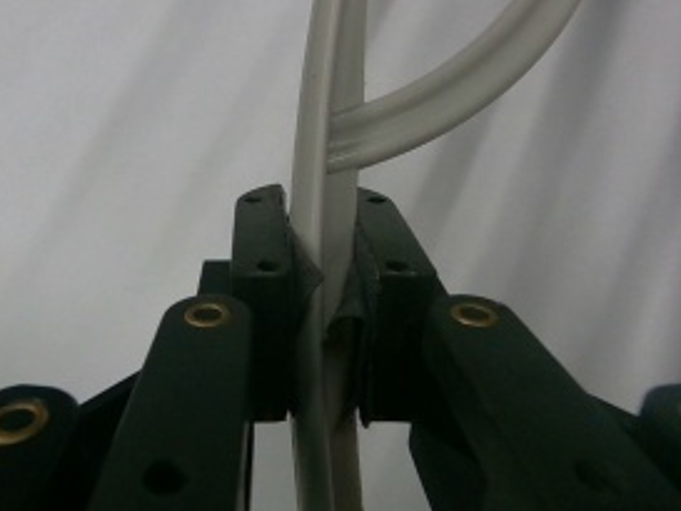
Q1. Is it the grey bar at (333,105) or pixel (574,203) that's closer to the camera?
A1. the grey bar at (333,105)

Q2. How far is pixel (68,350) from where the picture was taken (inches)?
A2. approximately 7.0 inches

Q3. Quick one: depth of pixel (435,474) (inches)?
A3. approximately 3.2 inches

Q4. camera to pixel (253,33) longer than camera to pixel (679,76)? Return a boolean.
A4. true

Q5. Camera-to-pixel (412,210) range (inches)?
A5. approximately 6.3 inches

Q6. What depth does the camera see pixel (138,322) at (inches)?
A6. approximately 6.9 inches

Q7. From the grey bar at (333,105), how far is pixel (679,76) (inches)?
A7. approximately 4.3 inches

